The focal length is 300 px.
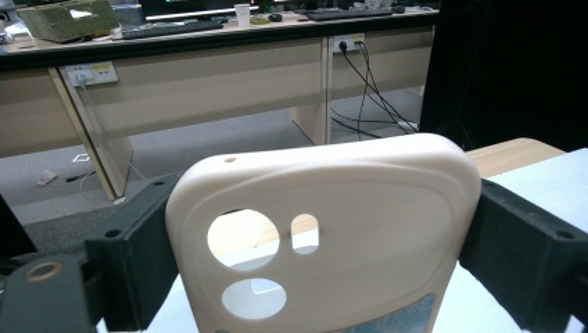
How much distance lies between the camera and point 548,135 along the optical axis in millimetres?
1079

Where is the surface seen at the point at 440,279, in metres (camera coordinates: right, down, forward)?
(0.044, 0.034, 0.090)

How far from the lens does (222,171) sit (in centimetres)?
7.1

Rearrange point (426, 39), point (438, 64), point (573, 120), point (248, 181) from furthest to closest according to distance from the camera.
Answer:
point (426, 39) > point (438, 64) > point (573, 120) > point (248, 181)

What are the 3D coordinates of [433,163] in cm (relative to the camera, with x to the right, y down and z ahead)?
(3.5, -0.1, 7.5)

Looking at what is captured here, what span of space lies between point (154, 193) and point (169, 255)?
1.7 cm

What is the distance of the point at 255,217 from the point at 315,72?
1.320 metres

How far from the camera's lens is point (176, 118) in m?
1.540

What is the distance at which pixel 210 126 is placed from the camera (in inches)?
90.46

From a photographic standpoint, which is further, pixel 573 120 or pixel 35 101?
pixel 35 101

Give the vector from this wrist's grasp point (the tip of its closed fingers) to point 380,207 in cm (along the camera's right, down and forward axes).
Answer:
(1.3, 0.3, -3.6)

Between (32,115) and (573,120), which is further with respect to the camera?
(32,115)

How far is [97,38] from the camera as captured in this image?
4.298 ft

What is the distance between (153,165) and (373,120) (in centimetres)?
150.9

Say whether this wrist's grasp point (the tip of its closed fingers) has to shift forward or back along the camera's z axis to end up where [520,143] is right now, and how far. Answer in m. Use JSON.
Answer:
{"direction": "forward", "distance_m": 0.477}

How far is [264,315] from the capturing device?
0.291 ft

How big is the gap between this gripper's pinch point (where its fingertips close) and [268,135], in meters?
2.029

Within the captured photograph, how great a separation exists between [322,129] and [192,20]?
946 mm

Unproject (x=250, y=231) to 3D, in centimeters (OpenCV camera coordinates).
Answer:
(-5.9, 8.8, 41.2)

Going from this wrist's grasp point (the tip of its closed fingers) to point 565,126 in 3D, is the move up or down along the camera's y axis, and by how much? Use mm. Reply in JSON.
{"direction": "up", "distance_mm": 144}

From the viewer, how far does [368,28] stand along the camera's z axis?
3.691 feet

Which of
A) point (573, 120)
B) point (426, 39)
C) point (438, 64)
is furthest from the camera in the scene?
point (426, 39)

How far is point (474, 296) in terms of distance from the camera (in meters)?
0.305

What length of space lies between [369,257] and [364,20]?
120.0 centimetres

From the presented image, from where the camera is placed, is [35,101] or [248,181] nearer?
[248,181]

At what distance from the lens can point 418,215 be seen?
0.080 metres

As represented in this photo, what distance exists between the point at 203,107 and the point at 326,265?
62.02 inches
